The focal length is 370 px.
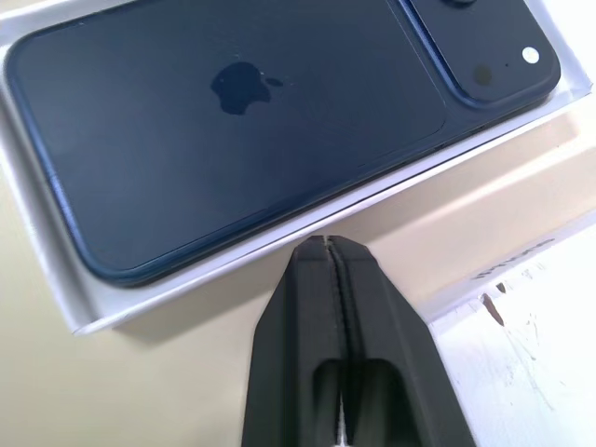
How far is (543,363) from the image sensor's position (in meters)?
0.121

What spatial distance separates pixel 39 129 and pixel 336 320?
10.2 centimetres

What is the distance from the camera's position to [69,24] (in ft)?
0.373

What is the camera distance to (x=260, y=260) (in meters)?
0.112

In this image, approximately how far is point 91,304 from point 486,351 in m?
0.124

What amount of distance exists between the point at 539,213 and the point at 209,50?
0.433ft

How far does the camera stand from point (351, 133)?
0.382ft

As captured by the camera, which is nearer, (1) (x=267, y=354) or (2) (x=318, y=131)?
(1) (x=267, y=354)

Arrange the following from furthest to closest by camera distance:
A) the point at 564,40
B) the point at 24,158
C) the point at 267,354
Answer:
1. the point at 564,40
2. the point at 24,158
3. the point at 267,354

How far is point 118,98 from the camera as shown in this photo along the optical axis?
0.364 ft

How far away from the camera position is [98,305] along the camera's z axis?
4.17 inches

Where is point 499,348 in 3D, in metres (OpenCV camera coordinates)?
(0.068, 0.042, 0.120)

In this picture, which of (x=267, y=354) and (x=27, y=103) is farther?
(x=27, y=103)

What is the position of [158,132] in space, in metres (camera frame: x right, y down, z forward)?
(-0.040, -0.027, 0.110)

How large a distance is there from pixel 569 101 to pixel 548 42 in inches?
0.96

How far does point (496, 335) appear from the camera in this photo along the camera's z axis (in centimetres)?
12.1

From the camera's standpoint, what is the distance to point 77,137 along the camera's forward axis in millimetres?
106

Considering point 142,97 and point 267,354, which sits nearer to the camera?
point 267,354

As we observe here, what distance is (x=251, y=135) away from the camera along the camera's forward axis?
112 millimetres

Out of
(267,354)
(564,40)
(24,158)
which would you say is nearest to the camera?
(267,354)

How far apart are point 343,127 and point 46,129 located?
0.089 metres

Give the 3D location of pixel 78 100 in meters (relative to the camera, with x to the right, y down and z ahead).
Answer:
(-0.065, -0.037, 0.110)

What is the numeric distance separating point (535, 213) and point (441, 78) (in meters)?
0.062
